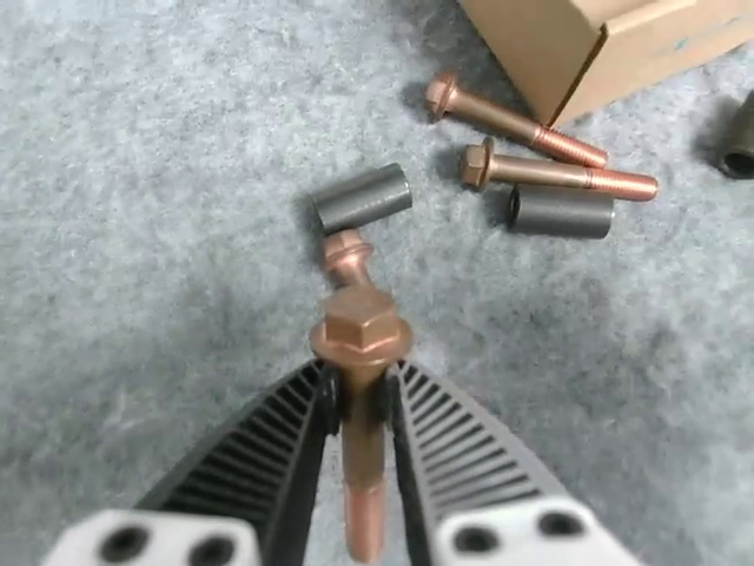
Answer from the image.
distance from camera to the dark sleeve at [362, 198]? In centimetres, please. 18.9 cm.
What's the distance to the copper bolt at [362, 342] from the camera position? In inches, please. 4.2 in.
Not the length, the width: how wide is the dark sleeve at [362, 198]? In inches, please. 0.7 in.
